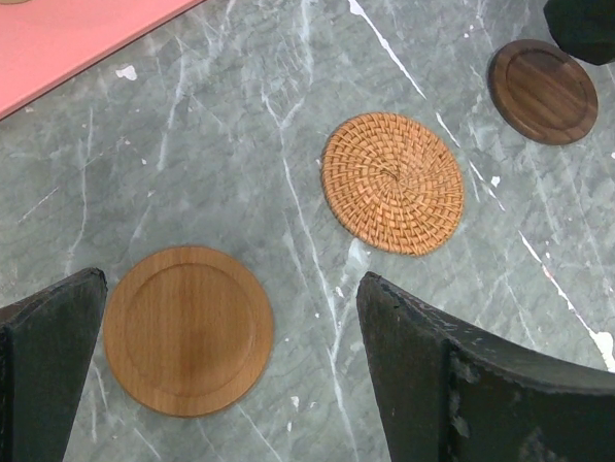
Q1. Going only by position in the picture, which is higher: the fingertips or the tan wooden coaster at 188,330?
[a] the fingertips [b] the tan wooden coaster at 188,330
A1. a

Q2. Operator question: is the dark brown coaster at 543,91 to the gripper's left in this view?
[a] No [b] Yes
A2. a

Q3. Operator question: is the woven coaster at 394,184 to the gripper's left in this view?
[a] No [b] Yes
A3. a

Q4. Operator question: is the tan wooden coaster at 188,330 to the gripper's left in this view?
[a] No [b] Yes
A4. b

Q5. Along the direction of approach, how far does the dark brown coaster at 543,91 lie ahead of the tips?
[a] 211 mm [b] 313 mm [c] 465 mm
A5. a

